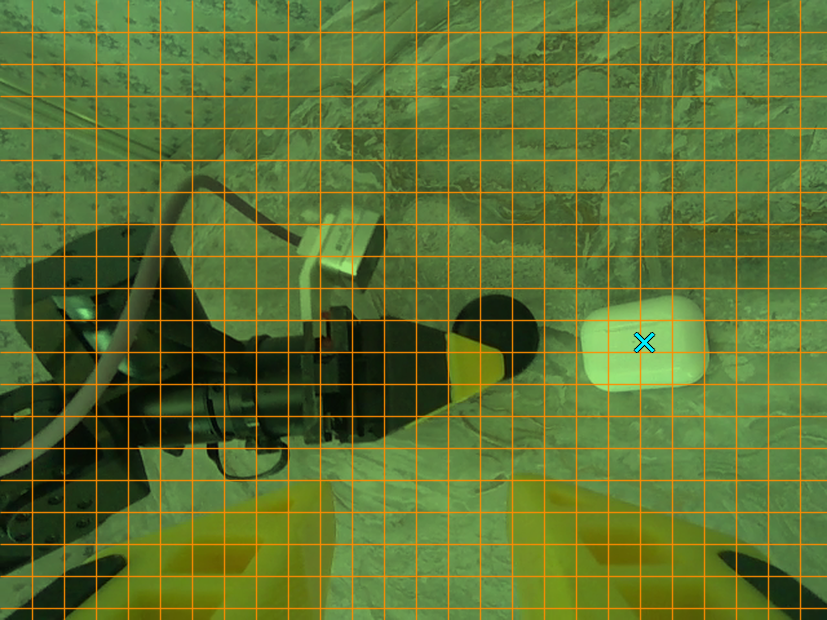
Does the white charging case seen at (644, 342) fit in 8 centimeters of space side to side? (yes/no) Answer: yes
